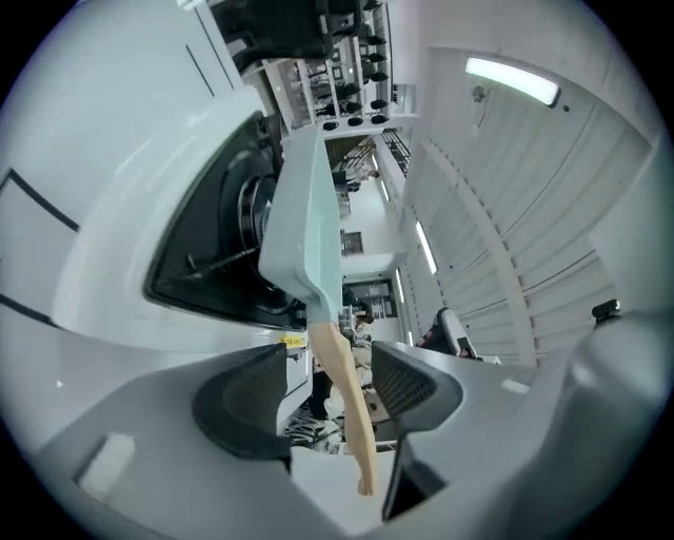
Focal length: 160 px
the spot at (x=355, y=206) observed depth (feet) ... 17.7
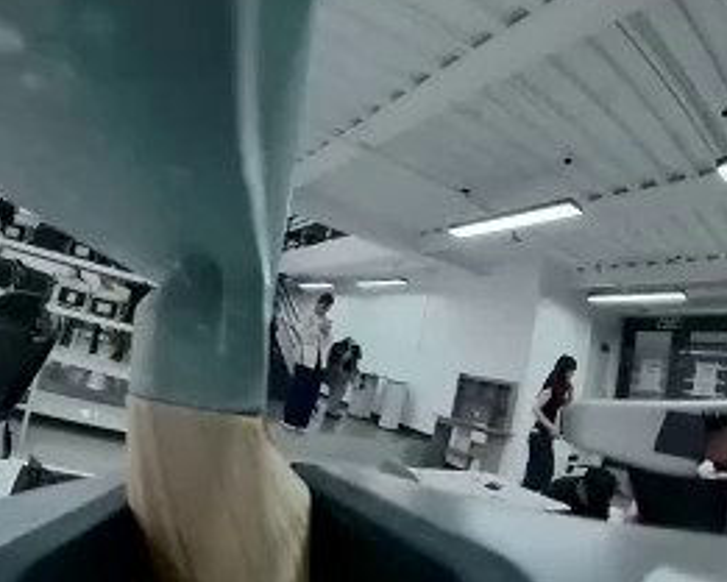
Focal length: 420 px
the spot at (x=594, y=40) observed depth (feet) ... 6.7
